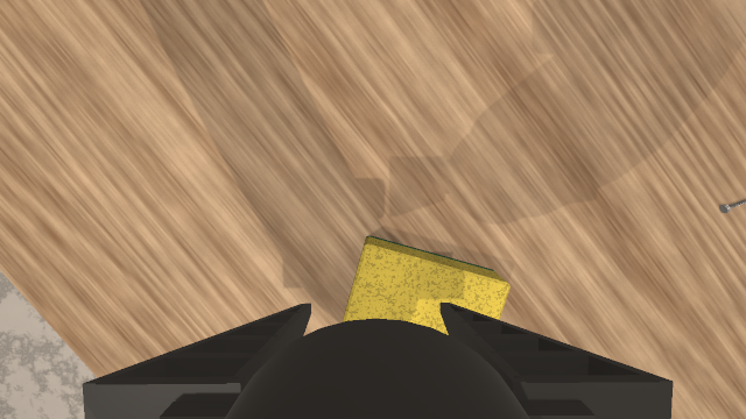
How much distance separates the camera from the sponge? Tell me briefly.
Approximately 10.1 inches.
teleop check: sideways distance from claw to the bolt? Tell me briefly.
11.0 inches right.
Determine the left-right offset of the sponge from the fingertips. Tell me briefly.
Looks like 1.3 inches right.
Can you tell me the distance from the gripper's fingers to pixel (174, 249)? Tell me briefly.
Looks like 8.5 inches.
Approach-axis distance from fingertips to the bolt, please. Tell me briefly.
Around 4.7 inches to go.
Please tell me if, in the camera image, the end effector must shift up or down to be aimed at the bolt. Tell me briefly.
Up from the camera's view.
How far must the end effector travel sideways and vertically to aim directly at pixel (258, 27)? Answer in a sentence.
Move 3.7 inches left and 7.1 inches up to align with pixel (258, 27).
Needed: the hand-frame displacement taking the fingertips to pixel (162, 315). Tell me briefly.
Approximately 7.2 inches left, 2.2 inches down and 5.3 inches forward.
